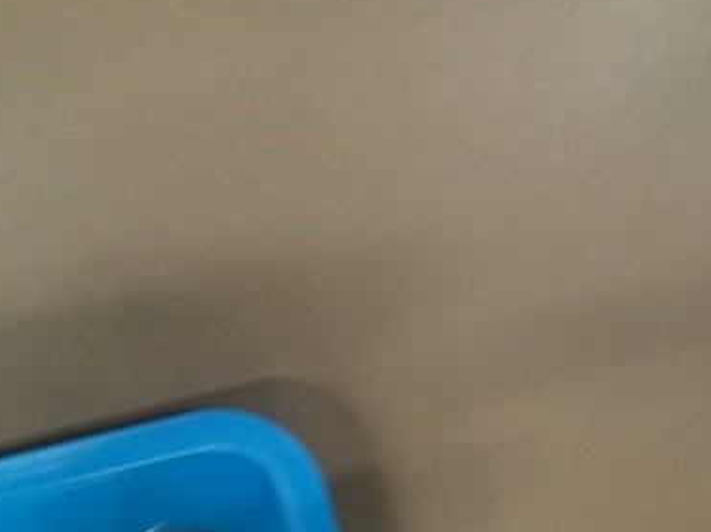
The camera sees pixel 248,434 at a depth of 25 centimeters.
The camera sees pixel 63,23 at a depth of 27 centimeters.
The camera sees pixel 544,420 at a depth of 27 centimeters.
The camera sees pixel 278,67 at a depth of 26 centimeters.
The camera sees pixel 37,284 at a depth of 28 centimeters.
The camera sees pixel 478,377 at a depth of 27 centimeters.
